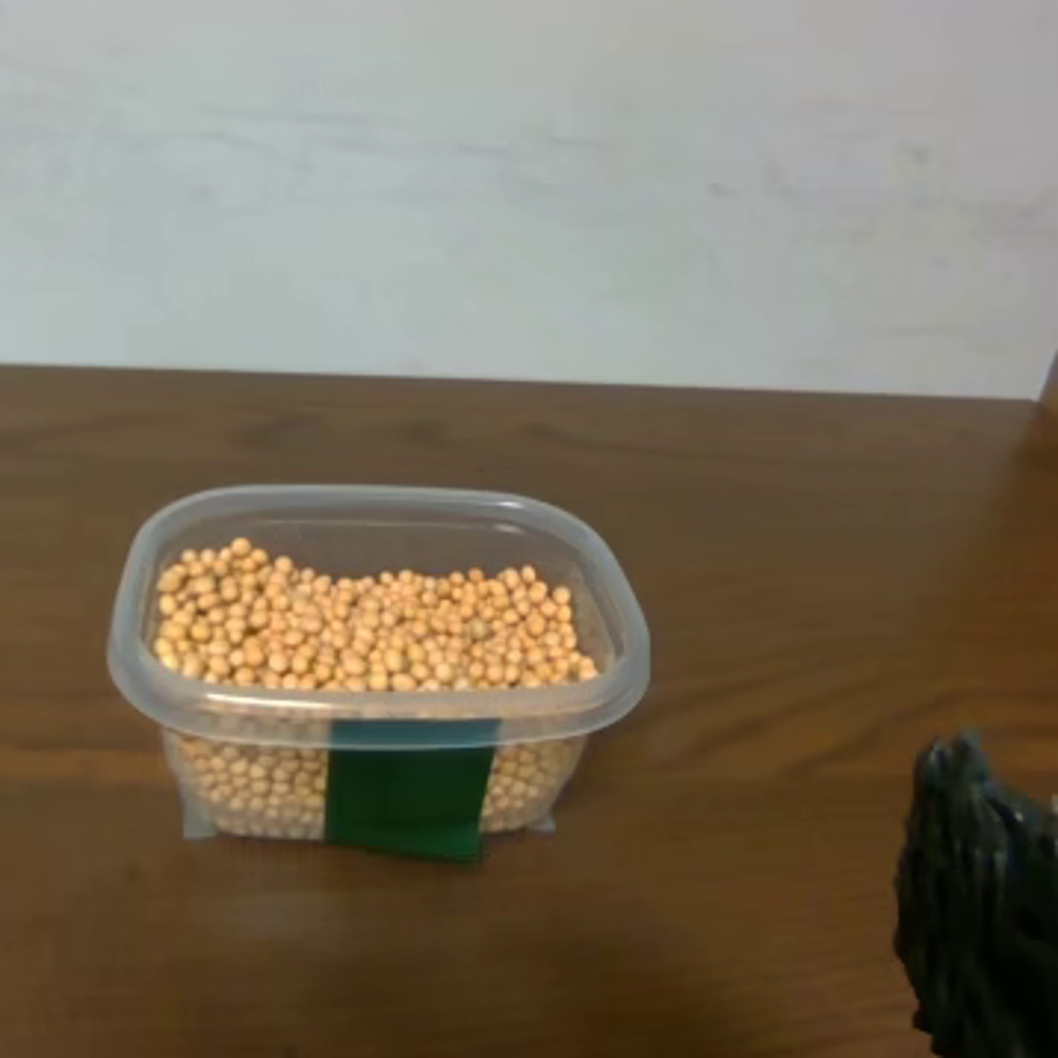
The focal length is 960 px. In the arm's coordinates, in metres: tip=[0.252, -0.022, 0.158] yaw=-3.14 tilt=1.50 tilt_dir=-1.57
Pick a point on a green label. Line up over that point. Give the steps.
Green label: at (403, 793)
Spot straight below the gripper: below the picture
Gap right in the picture ≈ 0.006 m
Gap up in the picture ≈ 0.139 m
Picture right, in the arm's axes = (cos(yaw), sin(yaw)) = (cos(-3.14), sin(-3.14)) = (-1.000, -0.002)
Picture up, in the arm's axes = (-sin(yaw), cos(yaw)) = (0.002, -1.000)
Move = gap right · picture right + gap up · picture up = 0.006 · (-1.000, -0.002) + 0.139 · (0.002, -1.000) = (-0.006, -0.139) m
New position = tip + move = (0.252, -0.022) + (-0.006, -0.139) = (0.246, -0.161) m
Length of the move = √((-0.006)² + (-0.139)²) = 0.139 m
Lined up to begin with (within 0.02 m)? 0.139 ≥ 0.02, so no
